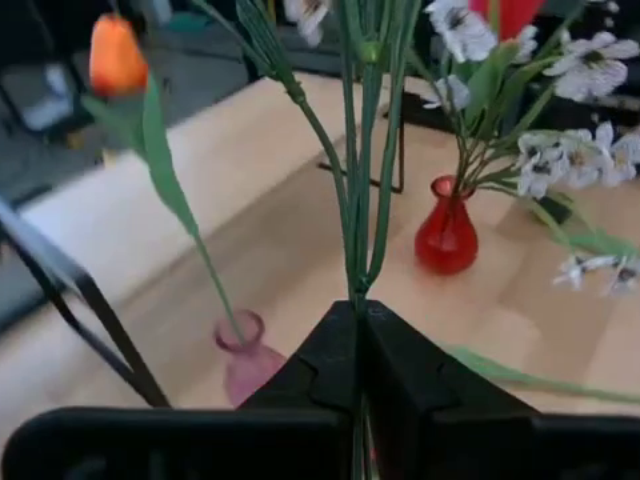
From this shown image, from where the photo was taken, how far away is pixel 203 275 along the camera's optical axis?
0.527 metres

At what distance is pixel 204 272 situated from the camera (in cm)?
52.9

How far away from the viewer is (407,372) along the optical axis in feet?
0.220

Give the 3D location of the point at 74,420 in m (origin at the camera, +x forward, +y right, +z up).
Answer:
(0.035, -0.021, -0.015)

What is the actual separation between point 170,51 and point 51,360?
4.144 metres

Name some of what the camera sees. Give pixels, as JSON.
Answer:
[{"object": "pink glass vase", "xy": [248, 360]}]

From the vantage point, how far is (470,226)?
47.1cm

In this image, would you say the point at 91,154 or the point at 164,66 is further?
the point at 164,66

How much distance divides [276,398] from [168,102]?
11.346 feet

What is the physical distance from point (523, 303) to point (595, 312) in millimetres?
65

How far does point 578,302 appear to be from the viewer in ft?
1.461

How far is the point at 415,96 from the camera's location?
30.87 inches

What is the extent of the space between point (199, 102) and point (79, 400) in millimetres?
2999

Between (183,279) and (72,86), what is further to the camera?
(72,86)

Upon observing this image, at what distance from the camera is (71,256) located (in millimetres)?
345

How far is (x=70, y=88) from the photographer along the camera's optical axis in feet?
10.489

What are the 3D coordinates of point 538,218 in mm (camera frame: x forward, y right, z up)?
(545, 269, 27)
